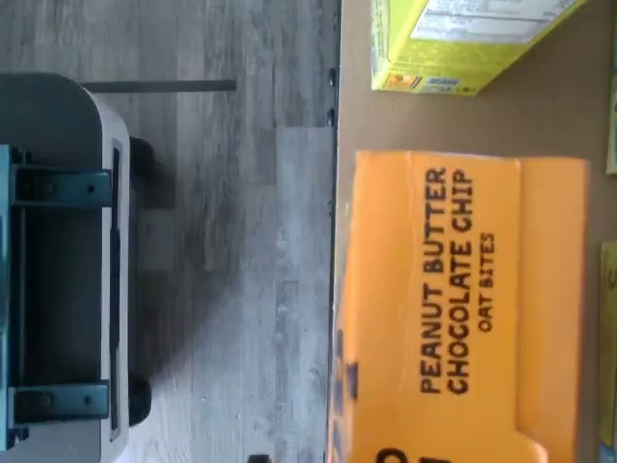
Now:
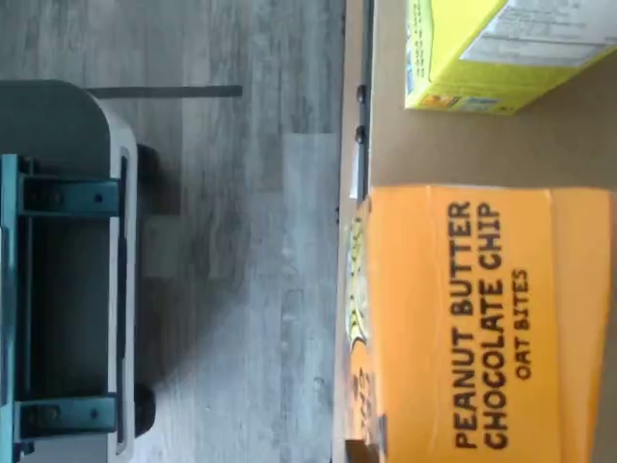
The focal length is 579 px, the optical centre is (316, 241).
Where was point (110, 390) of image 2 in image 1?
[103, 377]
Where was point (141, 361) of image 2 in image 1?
[137, 352]
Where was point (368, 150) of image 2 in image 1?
[337, 133]
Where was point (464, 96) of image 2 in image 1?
[425, 76]
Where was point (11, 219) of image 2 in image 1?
[4, 209]
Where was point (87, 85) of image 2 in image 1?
[82, 79]
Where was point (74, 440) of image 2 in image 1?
[68, 427]
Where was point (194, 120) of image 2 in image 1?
[188, 114]
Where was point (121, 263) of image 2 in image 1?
[115, 254]
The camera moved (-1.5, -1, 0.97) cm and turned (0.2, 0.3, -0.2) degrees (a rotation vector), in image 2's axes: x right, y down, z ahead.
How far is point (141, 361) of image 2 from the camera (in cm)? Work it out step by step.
Same point in image 1: (137, 352)
Lens distortion: small
With the camera's turn undone = (137, 352) rotated by (-0.2, -0.3, 0.2) degrees = (133, 354)
Parallax in x = 133 - 141 = -8 px, too small to triangulate
Estimated depth ≈ 98.3 cm
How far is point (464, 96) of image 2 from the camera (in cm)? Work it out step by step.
Same point in image 1: (425, 76)
Lens distortion: small
With the camera's turn undone = (425, 76) rotated by (-0.2, -0.3, 0.2) degrees = (422, 79)
Parallax in x = 422 - 464 = -42 px
Pixels from centre = 422 - 316 = 106 px
Depth = (focal length × move right - pixels from centre × move ahead) / parallax = (579 × (-1.5) - 106 × 0.97) / (-42) = (-868.5 - 102.82) / (-42) = -971.32 / (-42) = 23.1 cm
